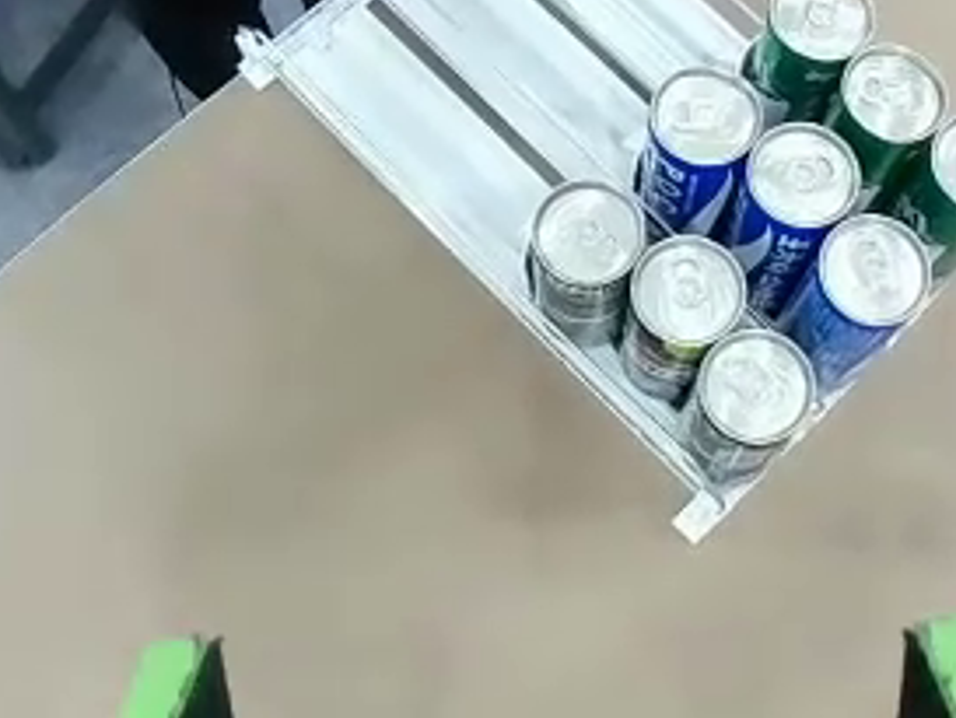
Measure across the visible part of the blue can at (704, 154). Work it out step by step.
Real size ≈ 4.3 cm
Edges: (649, 145), (742, 161)
Size in the image = √((742 - 649)² + (161 - 145)²) = 94 px
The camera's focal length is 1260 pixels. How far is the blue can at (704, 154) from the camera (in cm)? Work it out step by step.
Depth = focal length × real size / size in the image = 1260 × 4.3 / 94 = 57.6 cm
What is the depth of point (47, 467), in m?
0.654
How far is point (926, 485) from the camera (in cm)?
65.9
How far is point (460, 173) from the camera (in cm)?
70.6
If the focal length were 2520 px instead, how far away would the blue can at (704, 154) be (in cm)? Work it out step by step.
Depth = focal length × real size / size in the image = 2520 × 4.3 / 94 = 115.3 cm
